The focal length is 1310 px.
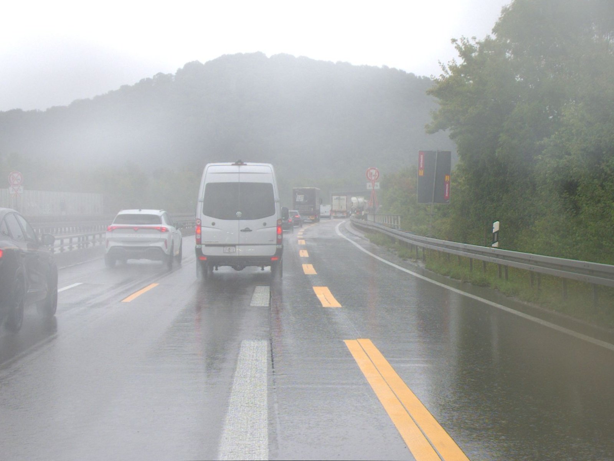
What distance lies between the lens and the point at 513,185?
5065 centimetres

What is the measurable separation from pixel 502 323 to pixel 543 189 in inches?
676

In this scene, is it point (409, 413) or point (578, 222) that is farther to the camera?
point (578, 222)

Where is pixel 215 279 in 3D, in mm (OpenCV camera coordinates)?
(-1987, 1058, 28666)

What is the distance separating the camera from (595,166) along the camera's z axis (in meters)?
37.9

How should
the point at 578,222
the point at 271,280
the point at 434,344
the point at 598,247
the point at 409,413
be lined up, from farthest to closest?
the point at 434,344 > the point at 578,222 > the point at 598,247 > the point at 271,280 > the point at 409,413

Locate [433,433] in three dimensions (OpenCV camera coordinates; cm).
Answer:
(86, 138, 898)

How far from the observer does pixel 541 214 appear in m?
43.7

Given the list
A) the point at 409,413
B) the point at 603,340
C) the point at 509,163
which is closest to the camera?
the point at 409,413

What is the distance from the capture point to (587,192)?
129 ft

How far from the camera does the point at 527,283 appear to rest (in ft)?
83.3

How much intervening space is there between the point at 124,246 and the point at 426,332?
3622 cm

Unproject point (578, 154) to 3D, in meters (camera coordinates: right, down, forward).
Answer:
(8.32, -2.32, 40.46)

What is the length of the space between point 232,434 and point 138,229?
85.0 ft

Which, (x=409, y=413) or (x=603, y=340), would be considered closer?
(x=409, y=413)

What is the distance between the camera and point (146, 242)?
34.5m

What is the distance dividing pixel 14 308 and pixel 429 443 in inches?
299

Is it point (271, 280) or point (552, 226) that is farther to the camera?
point (552, 226)

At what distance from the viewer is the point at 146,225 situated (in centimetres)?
3444

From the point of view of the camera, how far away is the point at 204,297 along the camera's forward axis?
93.8 ft

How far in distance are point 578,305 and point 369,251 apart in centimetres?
4852

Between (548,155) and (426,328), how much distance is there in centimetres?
2514

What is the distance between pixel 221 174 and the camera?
2866cm
